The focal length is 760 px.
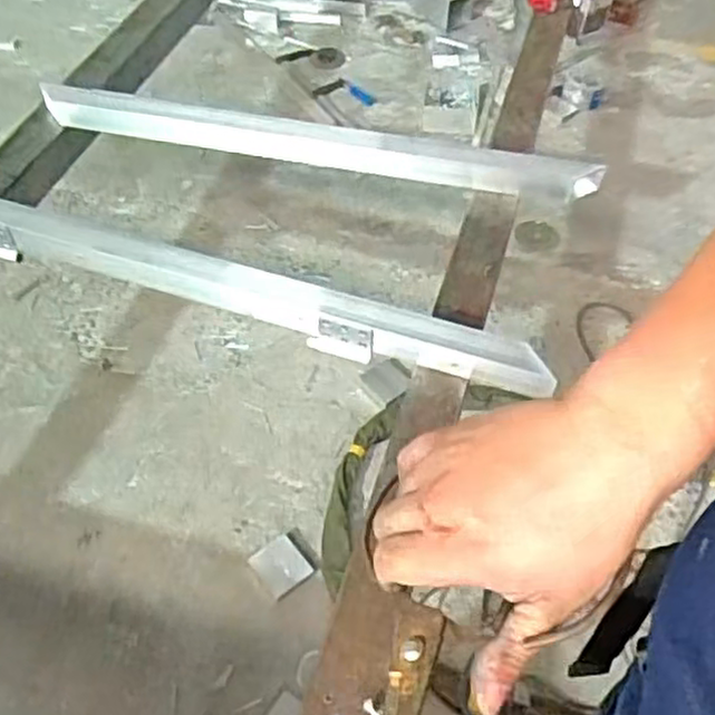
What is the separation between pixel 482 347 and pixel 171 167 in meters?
1.30

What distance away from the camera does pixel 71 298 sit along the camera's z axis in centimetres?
176.1

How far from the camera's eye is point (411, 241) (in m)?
2.00

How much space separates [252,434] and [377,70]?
151.1cm

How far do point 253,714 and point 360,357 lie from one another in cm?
60.1

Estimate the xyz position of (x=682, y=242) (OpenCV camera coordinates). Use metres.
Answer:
(0.865, -0.306, 2.037)

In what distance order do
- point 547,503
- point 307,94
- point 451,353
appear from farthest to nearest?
1. point 307,94
2. point 451,353
3. point 547,503

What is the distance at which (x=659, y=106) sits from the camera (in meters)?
2.52

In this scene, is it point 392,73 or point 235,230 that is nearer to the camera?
point 235,230

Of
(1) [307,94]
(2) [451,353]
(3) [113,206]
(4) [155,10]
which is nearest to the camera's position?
(2) [451,353]

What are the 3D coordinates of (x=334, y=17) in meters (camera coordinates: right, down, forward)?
(-0.081, -1.176, 2.654)

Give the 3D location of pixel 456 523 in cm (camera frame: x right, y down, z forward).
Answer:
(4.2, 7.0, 32.2)

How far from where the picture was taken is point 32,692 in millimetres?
1221

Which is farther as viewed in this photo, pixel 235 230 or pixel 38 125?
pixel 235 230

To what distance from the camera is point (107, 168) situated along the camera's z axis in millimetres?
2023

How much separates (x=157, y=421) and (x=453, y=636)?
131.4 cm

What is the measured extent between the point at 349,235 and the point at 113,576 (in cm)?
101.3

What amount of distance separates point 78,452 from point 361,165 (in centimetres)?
78.9

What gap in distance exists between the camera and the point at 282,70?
7.872 ft

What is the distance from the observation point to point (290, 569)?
1344 mm

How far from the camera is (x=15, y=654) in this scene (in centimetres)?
125.7

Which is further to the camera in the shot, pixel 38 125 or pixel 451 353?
pixel 38 125

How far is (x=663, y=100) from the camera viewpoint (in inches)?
100.27
